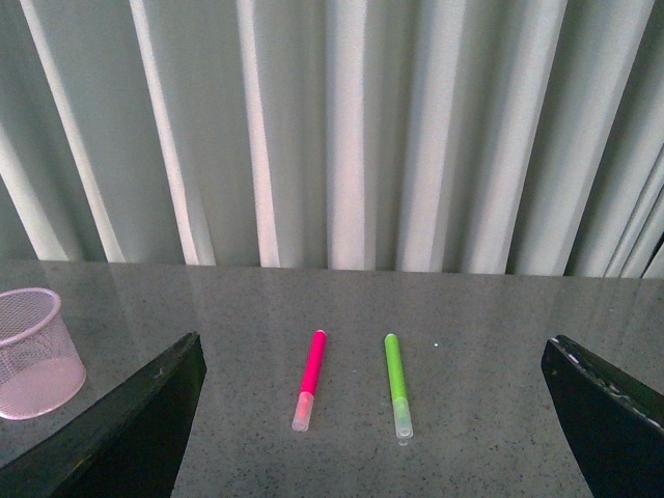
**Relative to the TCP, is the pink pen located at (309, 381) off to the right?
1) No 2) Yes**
1)

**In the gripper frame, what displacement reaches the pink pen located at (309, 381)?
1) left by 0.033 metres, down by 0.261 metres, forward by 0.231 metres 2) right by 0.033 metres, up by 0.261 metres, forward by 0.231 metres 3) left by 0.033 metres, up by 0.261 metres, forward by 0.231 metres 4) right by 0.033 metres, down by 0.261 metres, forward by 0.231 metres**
1)

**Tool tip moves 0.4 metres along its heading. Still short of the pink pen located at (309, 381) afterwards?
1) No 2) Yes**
1)

